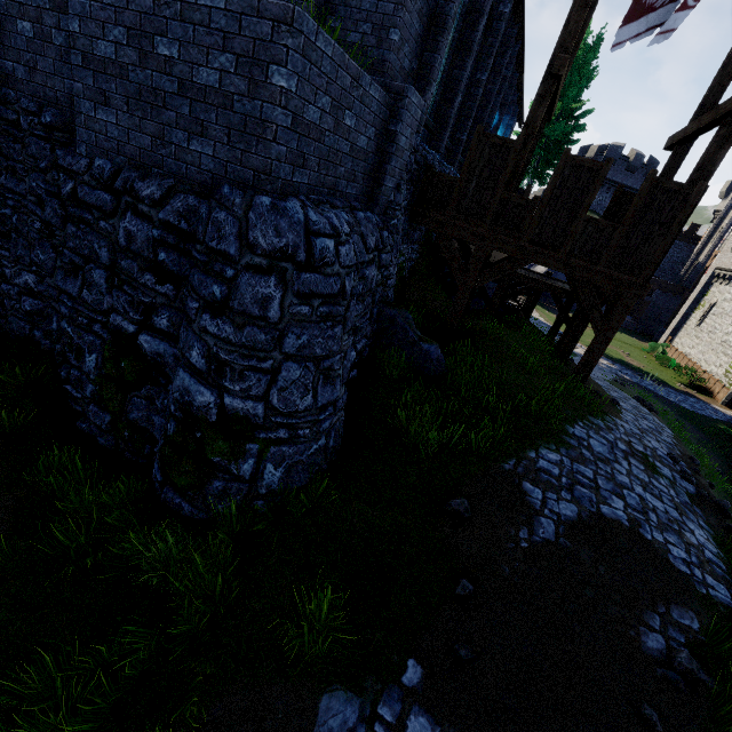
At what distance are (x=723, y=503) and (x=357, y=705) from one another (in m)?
8.27

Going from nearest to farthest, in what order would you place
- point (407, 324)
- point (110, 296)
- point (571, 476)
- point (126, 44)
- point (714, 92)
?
point (126, 44) → point (110, 296) → point (571, 476) → point (407, 324) → point (714, 92)

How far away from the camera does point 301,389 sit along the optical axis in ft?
16.2

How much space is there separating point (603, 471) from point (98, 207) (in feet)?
30.9

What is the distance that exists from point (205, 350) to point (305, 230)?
2.02 metres

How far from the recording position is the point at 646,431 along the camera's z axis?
912cm

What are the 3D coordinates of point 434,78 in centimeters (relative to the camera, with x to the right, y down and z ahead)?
(170, -718, 913)

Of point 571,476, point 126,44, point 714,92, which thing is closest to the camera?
point 126,44

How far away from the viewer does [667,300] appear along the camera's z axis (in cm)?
4088

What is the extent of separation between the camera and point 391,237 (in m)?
8.14

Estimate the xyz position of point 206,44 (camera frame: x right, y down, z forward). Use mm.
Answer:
(-1895, -3825, 4348)

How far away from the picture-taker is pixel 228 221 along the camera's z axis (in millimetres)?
4516

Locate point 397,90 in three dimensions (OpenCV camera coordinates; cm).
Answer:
(58, -505, 672)

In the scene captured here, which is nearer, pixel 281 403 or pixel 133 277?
pixel 281 403

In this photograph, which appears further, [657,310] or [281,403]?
[657,310]

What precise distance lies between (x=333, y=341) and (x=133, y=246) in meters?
3.25

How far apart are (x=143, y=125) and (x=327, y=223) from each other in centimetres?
288

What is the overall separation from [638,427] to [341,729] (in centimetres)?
922

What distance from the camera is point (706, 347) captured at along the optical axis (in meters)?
29.6

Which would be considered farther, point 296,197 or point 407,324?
point 407,324

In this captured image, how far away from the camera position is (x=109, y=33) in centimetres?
478

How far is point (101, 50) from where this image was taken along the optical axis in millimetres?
4910

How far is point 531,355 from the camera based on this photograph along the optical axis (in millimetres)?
10719
